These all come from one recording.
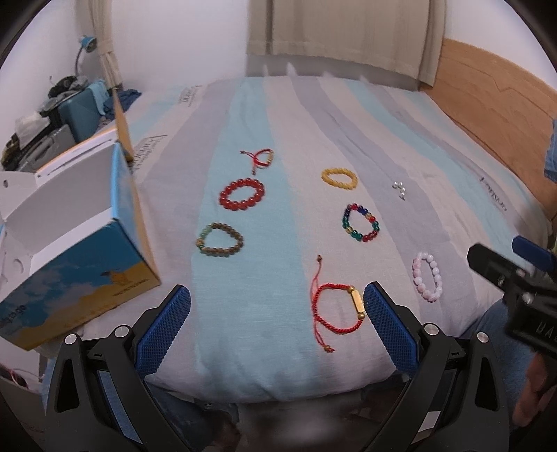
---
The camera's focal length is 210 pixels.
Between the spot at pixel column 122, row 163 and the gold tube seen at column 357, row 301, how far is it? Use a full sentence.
The distance separating the gold tube seen at column 357, row 301 and the spot at pixel column 122, row 163 is roughly 399mm.

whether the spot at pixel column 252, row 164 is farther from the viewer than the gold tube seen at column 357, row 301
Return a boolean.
True

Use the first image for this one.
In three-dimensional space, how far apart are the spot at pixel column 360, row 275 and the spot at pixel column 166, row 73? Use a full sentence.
The spot at pixel column 360, row 275 and the spot at pixel column 166, row 73 sit about 1417mm from each other.

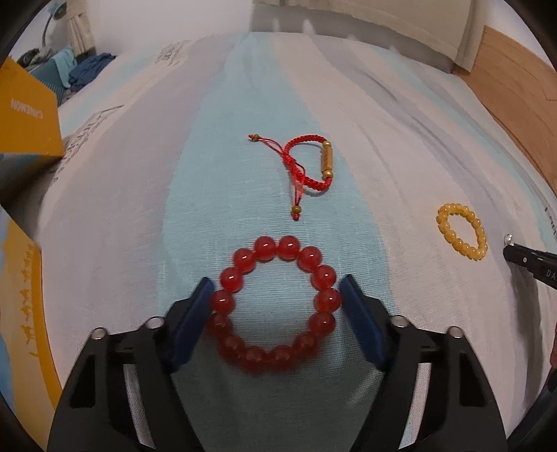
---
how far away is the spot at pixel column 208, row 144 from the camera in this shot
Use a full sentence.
Relative to the camera, the spot at pixel column 208, row 144 sits at a depth of 183mm.

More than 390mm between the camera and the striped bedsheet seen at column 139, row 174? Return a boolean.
False

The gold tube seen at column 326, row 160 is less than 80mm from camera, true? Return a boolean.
False

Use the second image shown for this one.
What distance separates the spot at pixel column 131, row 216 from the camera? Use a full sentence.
The spot at pixel column 131, row 216 sits 132mm from the camera.

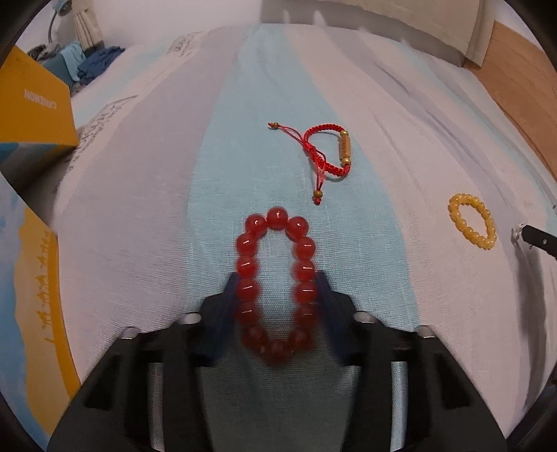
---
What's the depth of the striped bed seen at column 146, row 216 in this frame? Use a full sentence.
The estimated depth of the striped bed seen at column 146, row 216 from the camera is 135mm.

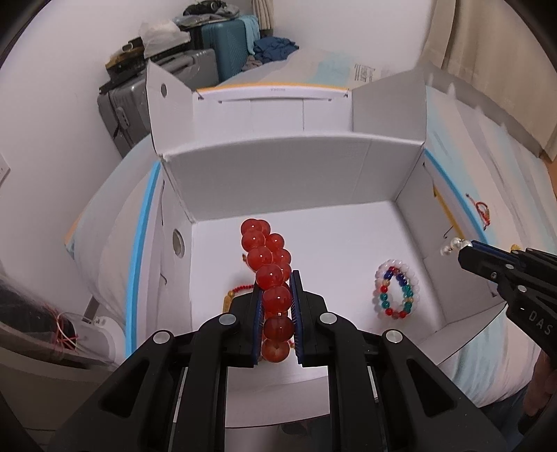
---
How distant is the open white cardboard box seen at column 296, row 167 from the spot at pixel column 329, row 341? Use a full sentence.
Going straight from the spot at pixel column 329, row 341 to the open white cardboard box seen at column 296, row 167 covers 206mm.

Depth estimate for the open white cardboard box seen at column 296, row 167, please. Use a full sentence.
From where the picture was taken, the open white cardboard box seen at column 296, row 167 is about 242mm away.

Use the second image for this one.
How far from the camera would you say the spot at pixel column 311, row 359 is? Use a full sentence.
The estimated depth of the spot at pixel column 311, row 359 from the camera is 92mm.

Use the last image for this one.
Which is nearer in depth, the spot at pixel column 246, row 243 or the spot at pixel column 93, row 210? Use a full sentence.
Of the spot at pixel column 246, row 243 and the spot at pixel column 93, row 210, nearest the camera position is the spot at pixel column 246, row 243.

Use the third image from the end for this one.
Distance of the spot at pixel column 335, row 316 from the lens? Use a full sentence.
The distance from the camera to the spot at pixel column 335, row 316 is 105mm.

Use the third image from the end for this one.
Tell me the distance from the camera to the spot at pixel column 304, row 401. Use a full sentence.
The camera is separated from the spot at pixel column 304, row 401 by 80mm.

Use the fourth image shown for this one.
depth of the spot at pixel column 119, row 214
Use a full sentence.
The camera sees the spot at pixel column 119, row 214 at a depth of 283mm.

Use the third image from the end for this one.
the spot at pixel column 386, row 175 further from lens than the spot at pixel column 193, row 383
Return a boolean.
True

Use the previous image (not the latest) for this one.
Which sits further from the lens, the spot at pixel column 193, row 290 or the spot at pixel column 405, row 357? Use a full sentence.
Of the spot at pixel column 405, row 357 and the spot at pixel column 193, row 290, the one sitting further away is the spot at pixel column 193, row 290.

